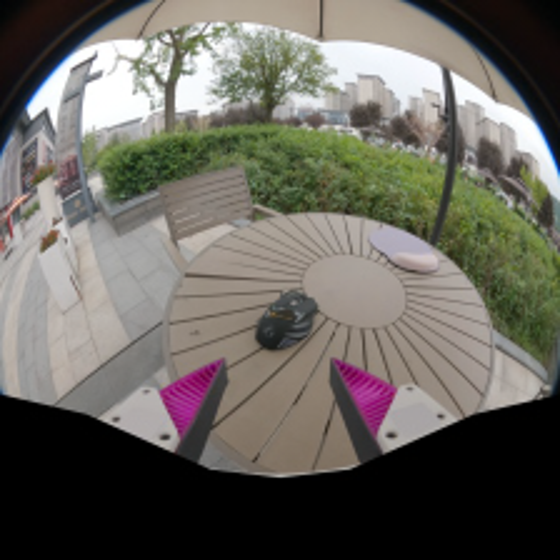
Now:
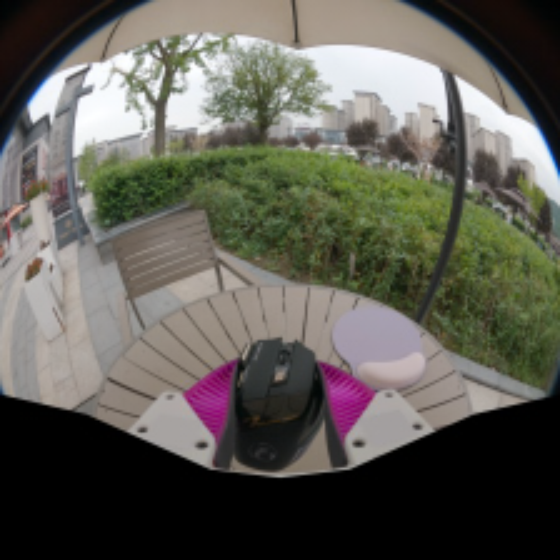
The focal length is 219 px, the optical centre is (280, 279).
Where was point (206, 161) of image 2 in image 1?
[218, 137]
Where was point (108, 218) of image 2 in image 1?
[123, 192]
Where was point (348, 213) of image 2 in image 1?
[359, 182]
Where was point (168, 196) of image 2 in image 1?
[182, 170]
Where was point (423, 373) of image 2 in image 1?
[438, 268]
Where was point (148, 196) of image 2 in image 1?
[163, 169]
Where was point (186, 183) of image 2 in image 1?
[199, 158]
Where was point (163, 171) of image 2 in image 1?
[178, 146]
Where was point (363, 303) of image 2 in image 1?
[386, 227]
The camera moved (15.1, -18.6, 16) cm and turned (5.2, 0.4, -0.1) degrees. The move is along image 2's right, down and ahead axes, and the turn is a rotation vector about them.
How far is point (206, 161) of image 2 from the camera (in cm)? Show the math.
Same point in image 1: (218, 137)
Lens distortion: too large to triangulate
Depth by eye ≈ 312.1 cm
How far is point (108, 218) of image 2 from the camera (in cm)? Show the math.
Same point in image 1: (123, 192)
Lens distortion: too large to triangulate
Depth by eye ≈ 227.3 cm
